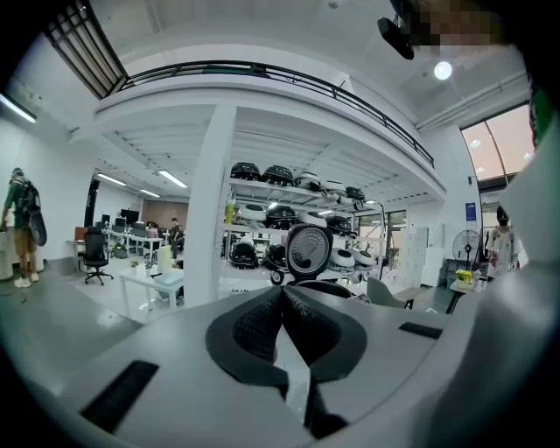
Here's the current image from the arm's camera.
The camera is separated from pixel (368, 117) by 1.33 m.
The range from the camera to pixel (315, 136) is 1.48 m.
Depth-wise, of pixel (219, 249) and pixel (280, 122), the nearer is pixel (219, 249).
